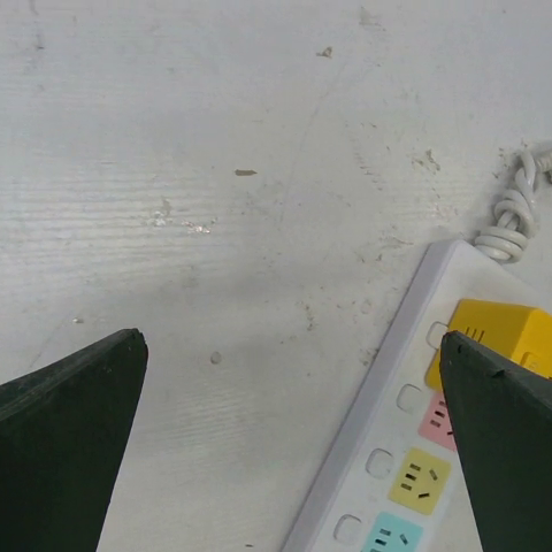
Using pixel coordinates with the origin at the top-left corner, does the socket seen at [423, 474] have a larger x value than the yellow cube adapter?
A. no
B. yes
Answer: A. no
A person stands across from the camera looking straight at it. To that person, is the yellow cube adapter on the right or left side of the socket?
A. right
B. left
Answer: B. left
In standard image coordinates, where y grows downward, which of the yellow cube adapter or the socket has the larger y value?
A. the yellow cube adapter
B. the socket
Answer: B. the socket
